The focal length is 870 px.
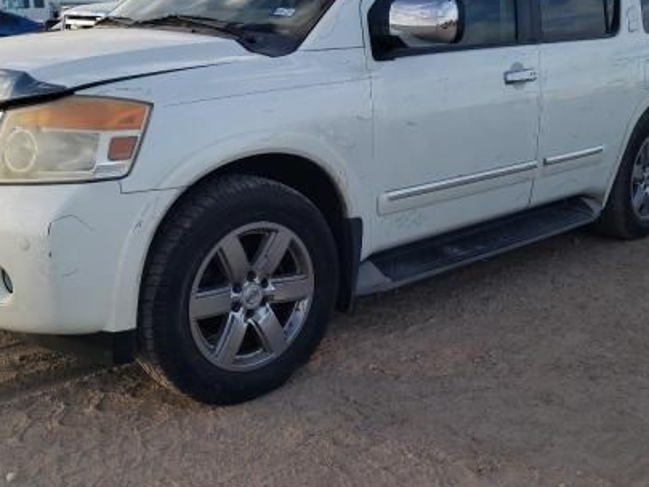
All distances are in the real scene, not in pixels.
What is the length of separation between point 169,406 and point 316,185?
107 centimetres

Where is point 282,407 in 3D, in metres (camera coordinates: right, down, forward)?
(-0.16, 0.64, 3.38)

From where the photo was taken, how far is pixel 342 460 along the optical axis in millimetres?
2996

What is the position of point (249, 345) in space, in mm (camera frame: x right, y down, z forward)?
(-304, 411, 3519)

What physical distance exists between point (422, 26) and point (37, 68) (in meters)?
1.48

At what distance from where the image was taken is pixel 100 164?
2.85m

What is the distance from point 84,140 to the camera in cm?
285

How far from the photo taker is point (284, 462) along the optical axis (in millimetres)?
2988

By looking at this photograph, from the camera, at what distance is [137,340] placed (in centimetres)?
310

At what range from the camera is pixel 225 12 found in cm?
388

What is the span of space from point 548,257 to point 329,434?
8.85ft

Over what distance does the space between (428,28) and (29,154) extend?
5.31ft

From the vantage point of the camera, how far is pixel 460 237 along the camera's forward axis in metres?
4.40

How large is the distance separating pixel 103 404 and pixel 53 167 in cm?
100

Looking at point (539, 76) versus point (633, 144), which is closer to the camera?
point (539, 76)

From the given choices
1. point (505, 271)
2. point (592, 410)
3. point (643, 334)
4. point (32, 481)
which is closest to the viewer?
point (32, 481)

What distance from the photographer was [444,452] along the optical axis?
3.04m

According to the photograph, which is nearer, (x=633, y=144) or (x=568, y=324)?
(x=568, y=324)

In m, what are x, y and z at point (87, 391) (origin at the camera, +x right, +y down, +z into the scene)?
(-0.94, 0.59, 3.46)

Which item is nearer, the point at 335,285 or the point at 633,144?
the point at 335,285

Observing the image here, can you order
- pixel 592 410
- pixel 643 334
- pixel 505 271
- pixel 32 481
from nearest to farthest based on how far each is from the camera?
1. pixel 32 481
2. pixel 592 410
3. pixel 643 334
4. pixel 505 271

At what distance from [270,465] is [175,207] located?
3.14 ft

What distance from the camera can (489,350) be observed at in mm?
3952
